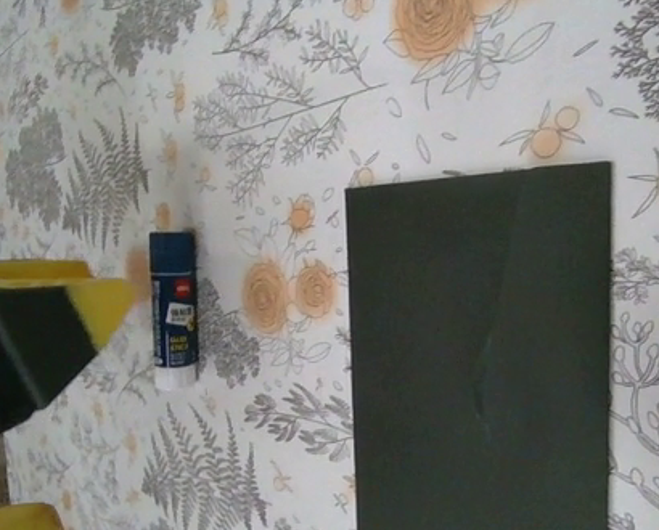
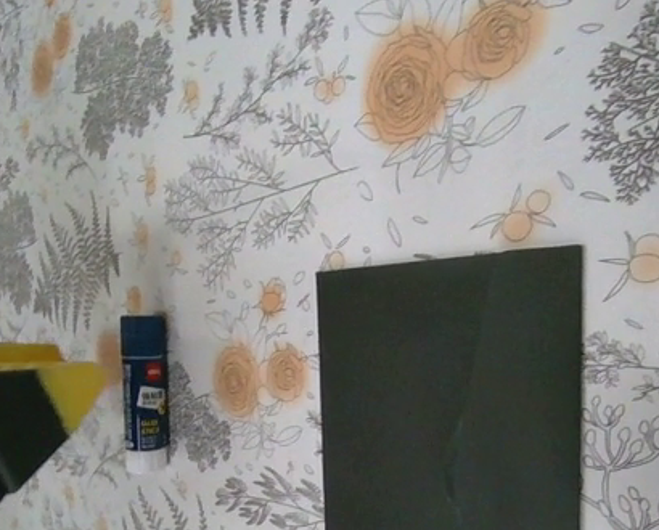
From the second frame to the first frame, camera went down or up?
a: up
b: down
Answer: b: down
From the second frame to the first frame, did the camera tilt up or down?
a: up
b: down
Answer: b: down
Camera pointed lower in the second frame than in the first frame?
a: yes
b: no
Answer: b: no
